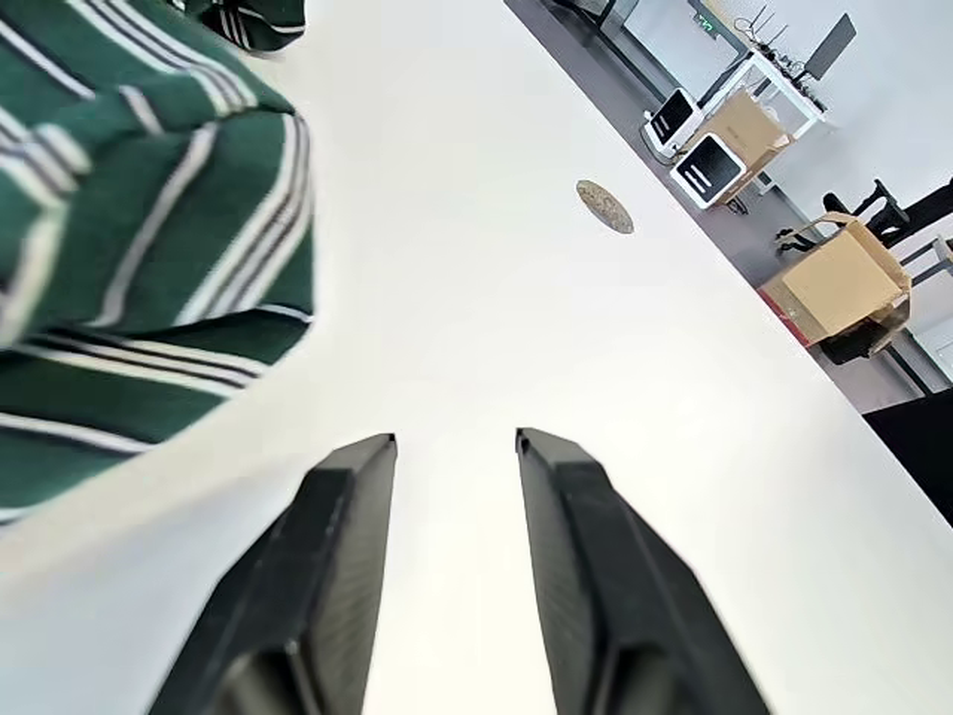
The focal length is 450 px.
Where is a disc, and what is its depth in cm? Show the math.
Position in the image: (606, 204)
Endpoints: (578, 180), (631, 233)
Apparent size = sqrt((631 - 578)**2 + (233 - 180)**2) = 75 px
Actual size ~ 5.9 cm
Depth = focal length * actual size / apparent size = 450 * 5.9 / 75 = 35.4 cm
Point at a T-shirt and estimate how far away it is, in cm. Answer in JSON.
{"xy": [133, 252], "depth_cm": 8.9}
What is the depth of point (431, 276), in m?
0.223
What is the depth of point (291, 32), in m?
0.234
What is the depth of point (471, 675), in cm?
13.8
